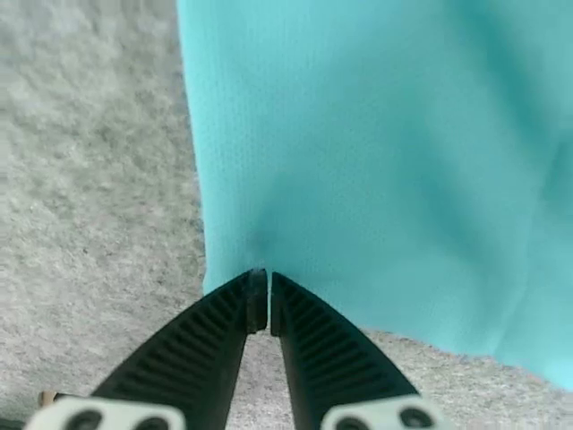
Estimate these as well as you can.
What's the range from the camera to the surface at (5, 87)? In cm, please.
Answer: It's roughly 12.6cm from the lens.
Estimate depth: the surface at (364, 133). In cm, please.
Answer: Roughly 11.5cm.
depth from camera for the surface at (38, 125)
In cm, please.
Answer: That's 13.3cm.
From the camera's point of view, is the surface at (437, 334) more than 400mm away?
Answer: no
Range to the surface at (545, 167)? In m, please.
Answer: Somewhere near 0.113m.
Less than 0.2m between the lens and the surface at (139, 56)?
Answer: yes
